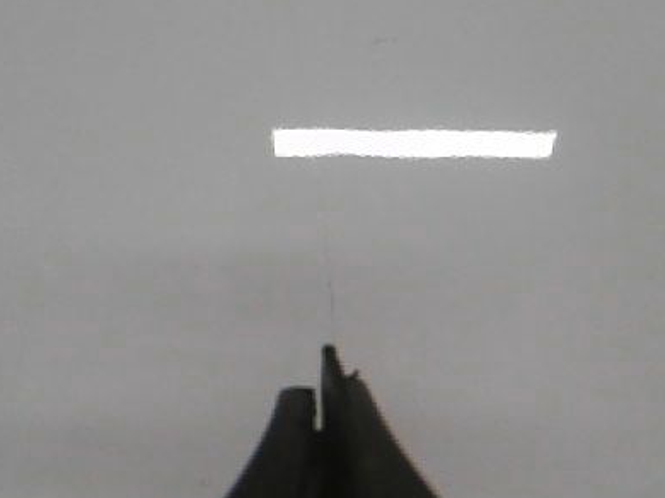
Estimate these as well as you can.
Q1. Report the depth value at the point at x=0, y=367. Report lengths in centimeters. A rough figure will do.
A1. 32 cm

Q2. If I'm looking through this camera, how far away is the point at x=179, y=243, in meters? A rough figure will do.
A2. 0.31 m

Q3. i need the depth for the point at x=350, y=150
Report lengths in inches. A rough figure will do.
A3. 12 in

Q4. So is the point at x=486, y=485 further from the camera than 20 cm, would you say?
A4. yes

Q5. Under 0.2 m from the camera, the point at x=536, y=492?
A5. no

